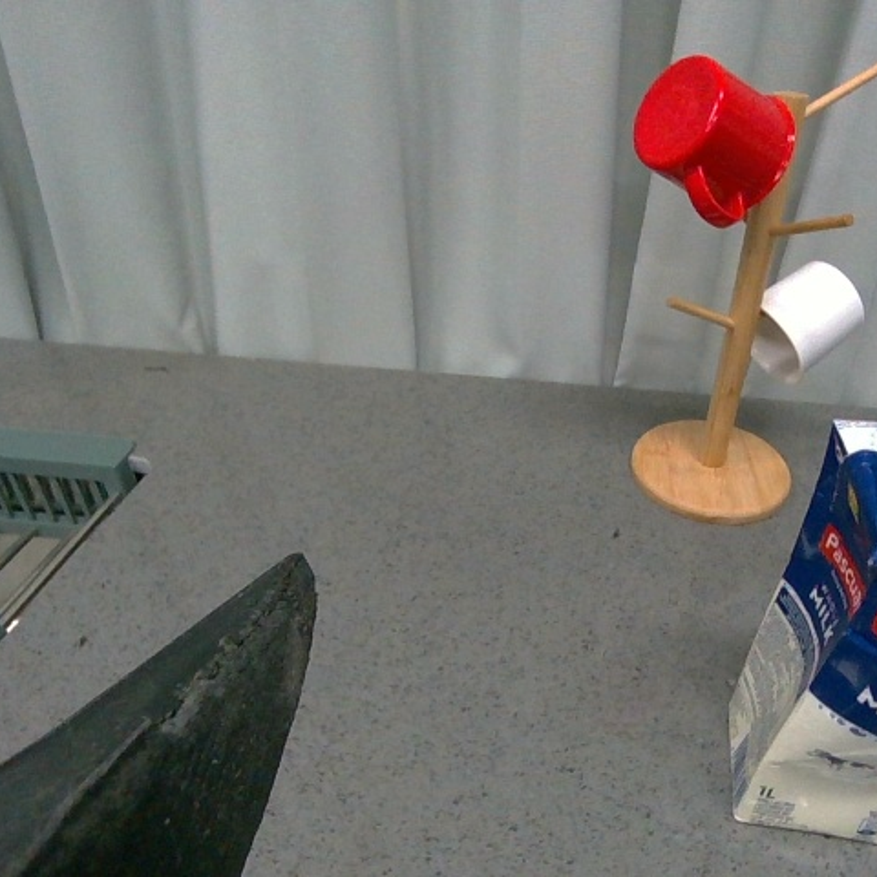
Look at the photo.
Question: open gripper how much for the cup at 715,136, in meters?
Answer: Somewhere near 0.065m.

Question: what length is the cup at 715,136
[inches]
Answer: About 3.6in.

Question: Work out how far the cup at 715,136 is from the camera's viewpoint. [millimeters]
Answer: The depth is 396mm.

